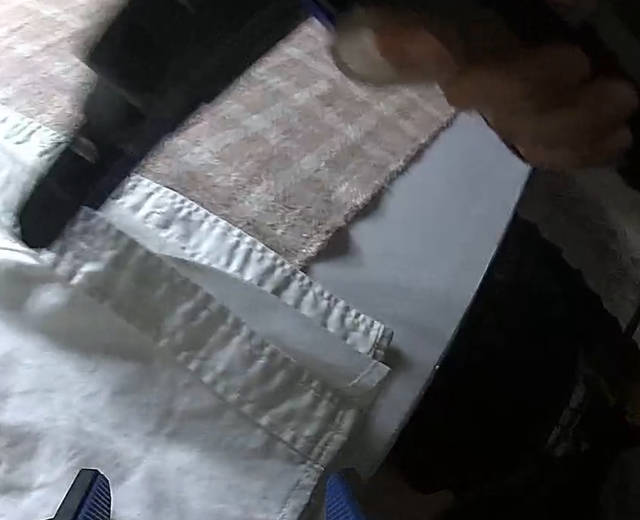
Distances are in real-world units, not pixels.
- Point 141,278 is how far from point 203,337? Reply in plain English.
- A straight line from point 203,337 to point 141,278 would be 3.5cm long.
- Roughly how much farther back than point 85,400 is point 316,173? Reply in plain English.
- Subtracting the depth of point 85,400 from that of point 316,173 gives 10.5cm.
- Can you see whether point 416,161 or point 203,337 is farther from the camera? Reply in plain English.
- Between point 416,161 and point 203,337, the greater distance from the camera belongs to point 416,161.
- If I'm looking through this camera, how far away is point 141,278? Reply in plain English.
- The depth at point 141,278 is 17.8cm.
